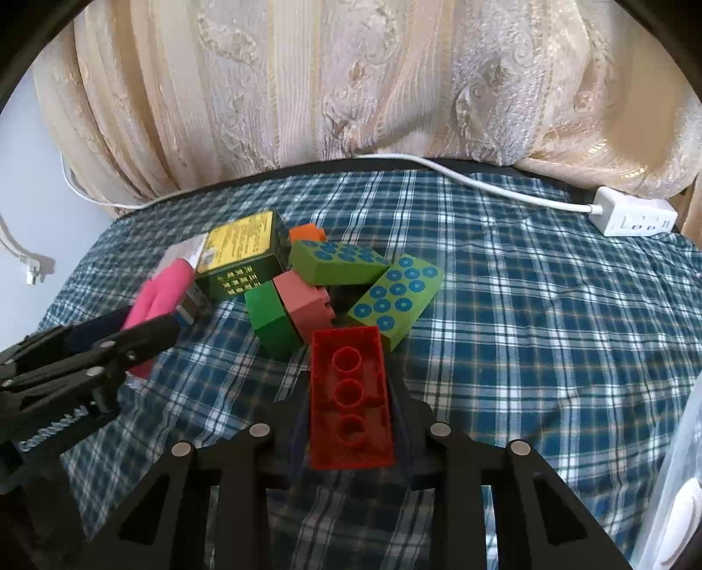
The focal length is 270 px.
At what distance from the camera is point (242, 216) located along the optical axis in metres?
0.279

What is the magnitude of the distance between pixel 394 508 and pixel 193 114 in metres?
0.486

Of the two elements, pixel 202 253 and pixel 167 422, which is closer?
pixel 167 422

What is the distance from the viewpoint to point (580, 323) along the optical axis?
132mm

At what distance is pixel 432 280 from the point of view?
155 millimetres

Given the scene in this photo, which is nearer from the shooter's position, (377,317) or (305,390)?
(305,390)

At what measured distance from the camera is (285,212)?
26.4 cm

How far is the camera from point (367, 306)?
0.151 metres

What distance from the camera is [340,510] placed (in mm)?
97

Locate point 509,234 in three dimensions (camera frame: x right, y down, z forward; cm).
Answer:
(13.0, -6.2, 19.2)

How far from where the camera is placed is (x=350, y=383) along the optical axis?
10.8cm

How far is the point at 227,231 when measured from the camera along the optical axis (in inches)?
7.90

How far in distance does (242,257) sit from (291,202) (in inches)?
5.10

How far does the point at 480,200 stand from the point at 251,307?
0.227 meters

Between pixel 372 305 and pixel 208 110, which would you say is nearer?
pixel 372 305

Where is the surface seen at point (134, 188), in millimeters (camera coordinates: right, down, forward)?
(-458, -251, 385)

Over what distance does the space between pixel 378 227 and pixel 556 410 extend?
0.618 ft
